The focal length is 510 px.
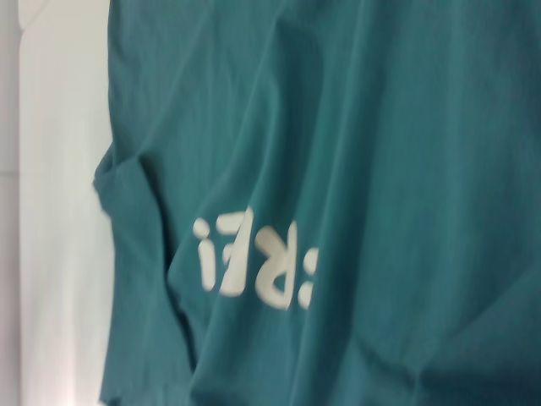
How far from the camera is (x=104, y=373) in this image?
19.13 inches

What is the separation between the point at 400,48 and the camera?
0.771 feet

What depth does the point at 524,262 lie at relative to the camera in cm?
18.8

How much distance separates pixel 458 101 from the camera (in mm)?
209

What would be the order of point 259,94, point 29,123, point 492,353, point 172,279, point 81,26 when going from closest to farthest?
point 492,353, point 259,94, point 172,279, point 81,26, point 29,123

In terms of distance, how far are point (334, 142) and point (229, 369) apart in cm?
15.6

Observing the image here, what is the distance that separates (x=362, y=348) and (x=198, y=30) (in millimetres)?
254

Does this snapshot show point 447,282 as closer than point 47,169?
Yes

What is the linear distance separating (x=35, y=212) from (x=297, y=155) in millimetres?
586

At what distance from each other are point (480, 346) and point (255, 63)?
0.208 meters

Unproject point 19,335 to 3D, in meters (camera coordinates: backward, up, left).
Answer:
(-0.827, -0.207, 0.410)

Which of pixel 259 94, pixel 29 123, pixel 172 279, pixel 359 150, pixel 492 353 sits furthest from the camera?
pixel 29 123

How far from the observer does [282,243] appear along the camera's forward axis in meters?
0.297

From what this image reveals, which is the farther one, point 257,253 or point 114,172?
point 114,172

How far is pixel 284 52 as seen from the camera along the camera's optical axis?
0.930 ft

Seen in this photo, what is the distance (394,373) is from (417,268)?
49mm

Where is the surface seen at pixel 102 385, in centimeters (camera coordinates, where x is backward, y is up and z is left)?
(-48.8, -16.9, 16.3)

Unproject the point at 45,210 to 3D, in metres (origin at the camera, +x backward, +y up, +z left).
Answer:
(-0.711, -0.006, 0.316)

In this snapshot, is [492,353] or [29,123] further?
[29,123]

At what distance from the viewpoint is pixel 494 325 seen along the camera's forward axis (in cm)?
19.6

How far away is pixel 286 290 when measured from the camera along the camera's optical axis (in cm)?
29.5

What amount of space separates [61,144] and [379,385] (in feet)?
1.840

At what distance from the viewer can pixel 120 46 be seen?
47.0cm
